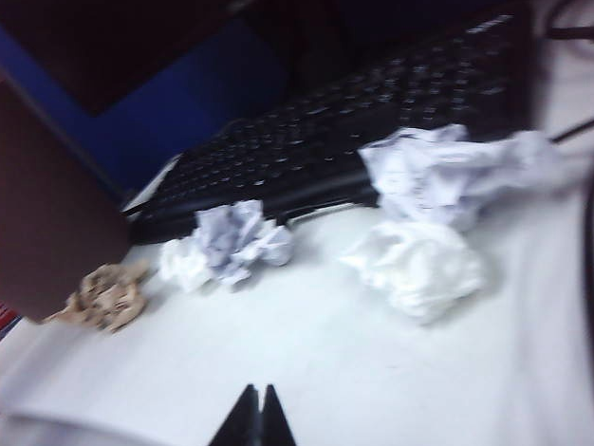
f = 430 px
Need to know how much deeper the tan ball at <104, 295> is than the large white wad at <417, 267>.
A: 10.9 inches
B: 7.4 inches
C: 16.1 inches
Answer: B
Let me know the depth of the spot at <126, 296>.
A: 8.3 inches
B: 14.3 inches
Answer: B
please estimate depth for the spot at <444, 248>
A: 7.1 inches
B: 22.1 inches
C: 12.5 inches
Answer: A
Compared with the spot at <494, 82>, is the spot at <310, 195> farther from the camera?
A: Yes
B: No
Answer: A
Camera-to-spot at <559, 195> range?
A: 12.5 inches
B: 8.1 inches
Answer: B
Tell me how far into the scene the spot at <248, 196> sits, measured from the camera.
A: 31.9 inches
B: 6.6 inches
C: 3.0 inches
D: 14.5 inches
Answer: D
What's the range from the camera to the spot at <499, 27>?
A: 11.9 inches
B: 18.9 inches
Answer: A
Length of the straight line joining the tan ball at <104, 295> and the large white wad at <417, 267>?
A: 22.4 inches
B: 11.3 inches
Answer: B
